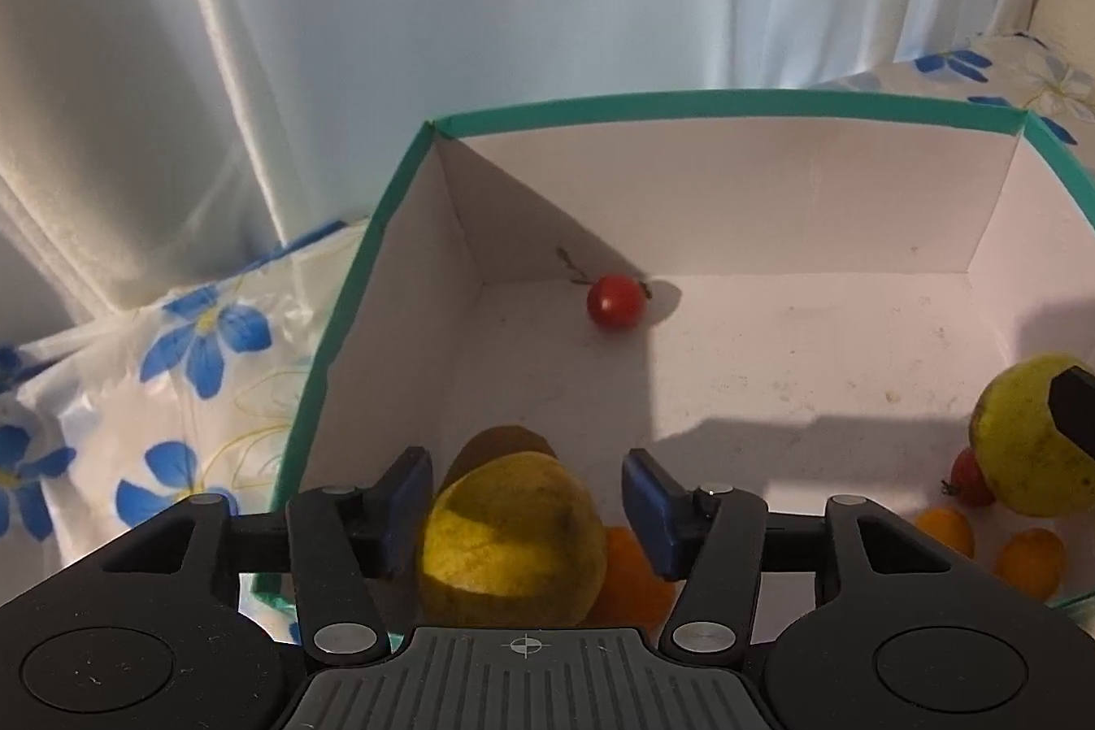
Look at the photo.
Edge to edge, the small round red fruit near (614, 304) spans 29 mm.
Measured from the camera, the closer of the small round red fruit near (614, 304) and the yellowish fruit near (514, 546) is the yellowish fruit.
